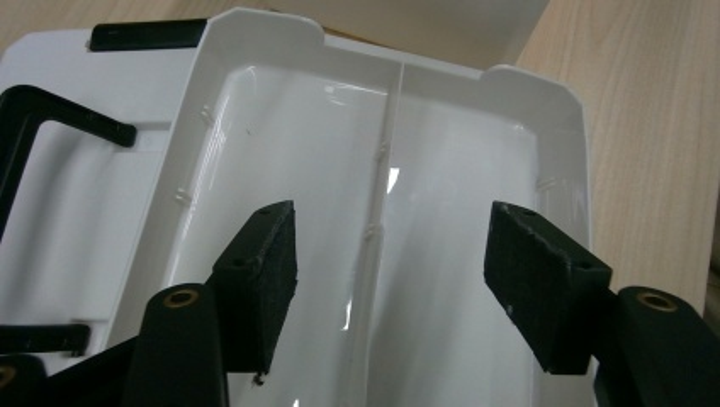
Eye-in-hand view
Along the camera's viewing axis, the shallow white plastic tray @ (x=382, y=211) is 7.3 inches out.
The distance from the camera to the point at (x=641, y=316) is 2.4 inches.
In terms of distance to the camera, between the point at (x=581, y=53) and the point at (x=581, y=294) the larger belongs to the point at (x=581, y=53).
